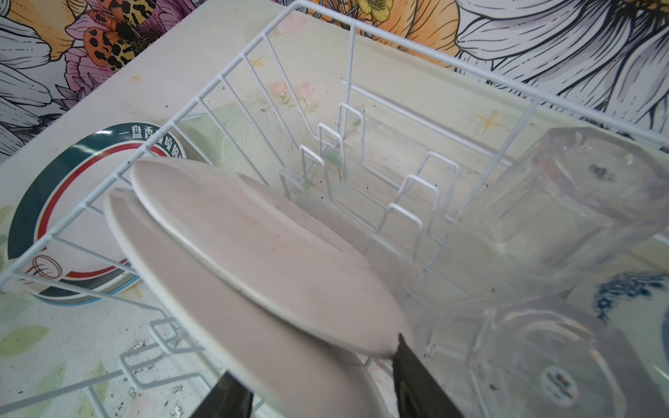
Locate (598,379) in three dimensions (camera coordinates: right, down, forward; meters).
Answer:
(0.105, 0.064, 0.099)

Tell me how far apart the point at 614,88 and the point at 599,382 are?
30.7 centimetres

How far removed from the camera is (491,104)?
306mm

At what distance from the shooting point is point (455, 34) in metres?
0.322

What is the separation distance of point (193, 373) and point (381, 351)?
8.41 inches

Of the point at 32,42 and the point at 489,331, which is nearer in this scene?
the point at 489,331

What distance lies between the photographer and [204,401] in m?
0.062

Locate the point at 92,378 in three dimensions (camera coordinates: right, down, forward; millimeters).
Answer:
(-228, 149, 212)

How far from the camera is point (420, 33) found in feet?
1.137

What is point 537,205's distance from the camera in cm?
14.2

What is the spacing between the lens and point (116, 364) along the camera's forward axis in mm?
215

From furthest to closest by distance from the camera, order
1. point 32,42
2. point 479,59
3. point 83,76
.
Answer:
1. point 83,76
2. point 32,42
3. point 479,59

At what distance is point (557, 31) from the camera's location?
265mm

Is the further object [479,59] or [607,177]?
[479,59]

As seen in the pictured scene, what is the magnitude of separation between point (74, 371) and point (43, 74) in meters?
0.433

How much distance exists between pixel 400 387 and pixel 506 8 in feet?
1.178

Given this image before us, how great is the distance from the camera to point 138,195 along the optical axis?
72 mm

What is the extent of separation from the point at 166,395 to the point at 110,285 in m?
0.109

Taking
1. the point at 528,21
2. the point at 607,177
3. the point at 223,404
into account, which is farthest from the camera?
the point at 528,21

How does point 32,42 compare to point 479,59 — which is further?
point 32,42

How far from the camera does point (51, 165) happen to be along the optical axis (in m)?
0.281

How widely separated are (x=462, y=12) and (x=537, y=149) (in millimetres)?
239

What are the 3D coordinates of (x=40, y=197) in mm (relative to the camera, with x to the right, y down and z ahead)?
(-342, -13, 269)
